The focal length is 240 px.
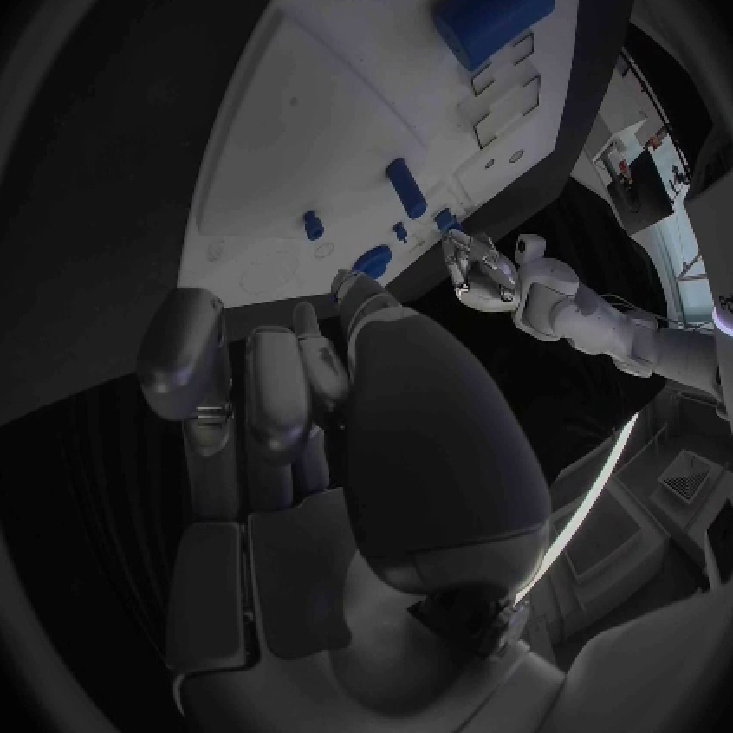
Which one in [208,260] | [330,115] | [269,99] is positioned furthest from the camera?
[208,260]

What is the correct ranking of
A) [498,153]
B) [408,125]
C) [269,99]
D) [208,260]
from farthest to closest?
[498,153], [208,260], [408,125], [269,99]

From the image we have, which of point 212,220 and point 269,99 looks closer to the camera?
point 269,99

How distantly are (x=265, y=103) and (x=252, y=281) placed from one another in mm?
162

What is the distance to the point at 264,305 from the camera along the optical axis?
10.96 inches

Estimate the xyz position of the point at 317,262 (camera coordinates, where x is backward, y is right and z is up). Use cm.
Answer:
(-25.5, -5.6, 9.6)

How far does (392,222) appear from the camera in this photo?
259 mm

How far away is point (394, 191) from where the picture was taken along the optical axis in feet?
0.586

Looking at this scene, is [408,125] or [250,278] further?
[250,278]

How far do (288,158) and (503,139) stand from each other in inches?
8.81

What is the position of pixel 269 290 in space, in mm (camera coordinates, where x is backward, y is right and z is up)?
(-249, -112, 69)

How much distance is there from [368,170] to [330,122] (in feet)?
0.174

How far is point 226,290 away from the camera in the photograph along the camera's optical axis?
20.0 cm

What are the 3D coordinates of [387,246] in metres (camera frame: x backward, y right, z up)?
(-0.309, 0.030, 0.134)

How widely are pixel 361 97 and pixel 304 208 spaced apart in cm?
7.5

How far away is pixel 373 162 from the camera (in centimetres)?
13.8

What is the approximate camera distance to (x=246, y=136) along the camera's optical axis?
0.079 m

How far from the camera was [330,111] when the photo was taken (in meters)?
0.090

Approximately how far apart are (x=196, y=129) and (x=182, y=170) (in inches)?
0.90

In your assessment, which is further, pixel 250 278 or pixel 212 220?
pixel 250 278

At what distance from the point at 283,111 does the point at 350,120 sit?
0.041m

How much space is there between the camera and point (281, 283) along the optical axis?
25.2cm

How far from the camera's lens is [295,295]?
29.9 cm
